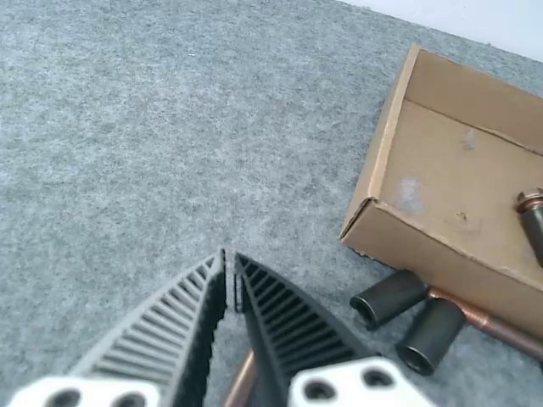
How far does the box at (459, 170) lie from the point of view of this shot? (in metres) It's about 0.292 m away.
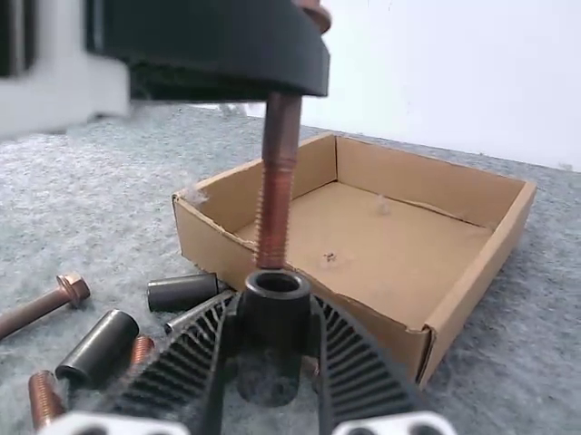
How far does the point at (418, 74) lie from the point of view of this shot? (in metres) It's about 0.421 m away.
